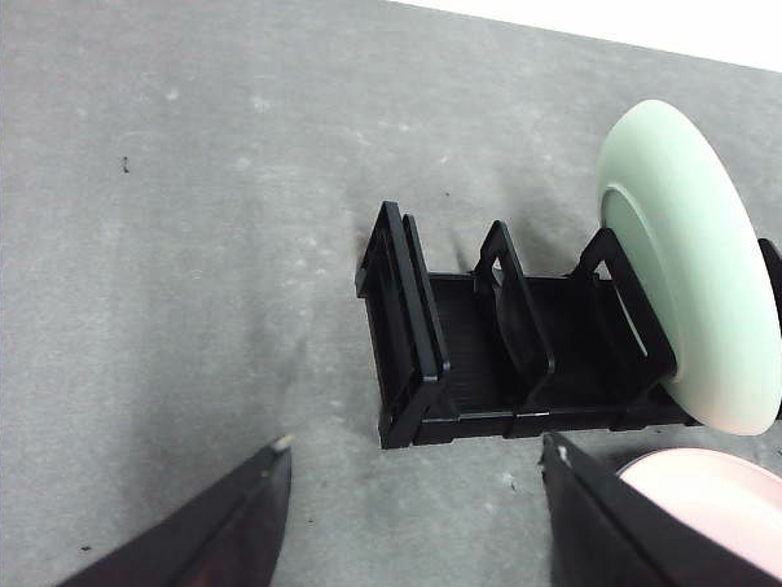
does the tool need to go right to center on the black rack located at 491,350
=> yes
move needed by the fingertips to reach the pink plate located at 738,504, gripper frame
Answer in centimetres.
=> right by 20.1 cm, then down by 17.4 cm, then forward by 20.2 cm
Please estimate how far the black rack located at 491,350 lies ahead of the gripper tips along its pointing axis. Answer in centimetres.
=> 25.3 cm
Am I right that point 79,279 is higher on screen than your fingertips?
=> yes
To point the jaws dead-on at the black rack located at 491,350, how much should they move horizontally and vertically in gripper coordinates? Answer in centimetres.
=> right by 4.7 cm, then down by 9.1 cm
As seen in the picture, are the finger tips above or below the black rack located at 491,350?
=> below
